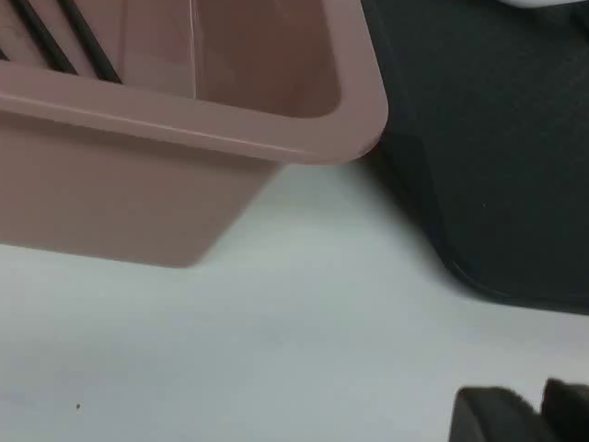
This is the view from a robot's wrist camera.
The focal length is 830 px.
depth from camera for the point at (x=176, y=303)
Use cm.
28.1 centimetres
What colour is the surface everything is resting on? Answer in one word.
White
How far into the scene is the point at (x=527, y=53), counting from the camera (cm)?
48.5 centimetres
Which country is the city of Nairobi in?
Nairobi is in Kenya.
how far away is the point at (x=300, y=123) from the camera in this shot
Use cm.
22.2 centimetres
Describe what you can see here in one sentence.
A dusty pink plastic bin holding some thin black rods sits beside a black tray-like object, with dark gripper tips showing at the lower right.
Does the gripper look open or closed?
The gripper looks closed or nearly closed, as its two dark tips are very near each other.
